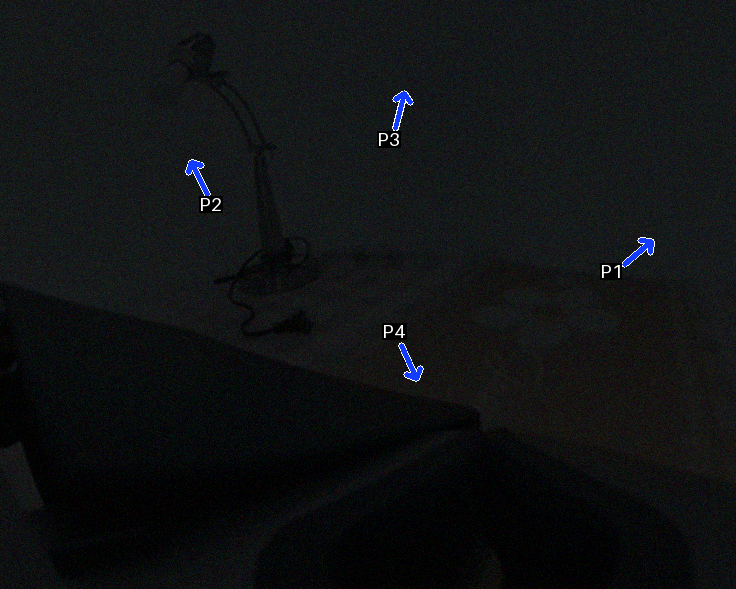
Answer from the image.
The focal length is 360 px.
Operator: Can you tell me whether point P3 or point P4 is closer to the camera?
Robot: point P4
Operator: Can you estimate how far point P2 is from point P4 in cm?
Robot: 71.6
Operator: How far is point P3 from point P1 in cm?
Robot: 51.1
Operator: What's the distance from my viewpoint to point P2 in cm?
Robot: 76.4
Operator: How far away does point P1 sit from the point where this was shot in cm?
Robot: 41.4
